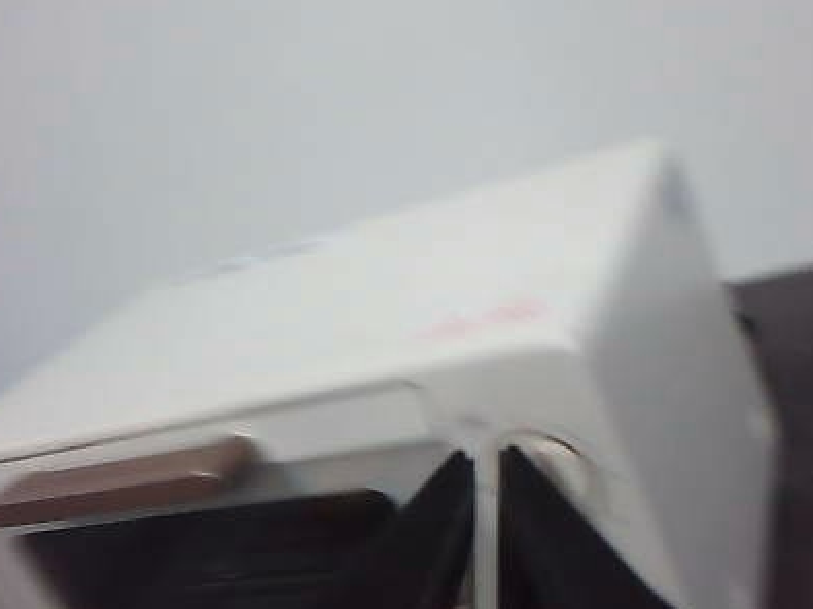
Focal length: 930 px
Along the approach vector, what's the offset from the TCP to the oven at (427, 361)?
Depth-wise, along the approach, the oven at (427, 361) lies in front of the fingers by 17.8 centimetres.

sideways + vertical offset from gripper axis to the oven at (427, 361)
The in-plane displacement from the gripper axis to the oven at (427, 361) amounts to 1.9 centimetres to the left and 7.7 centimetres down.

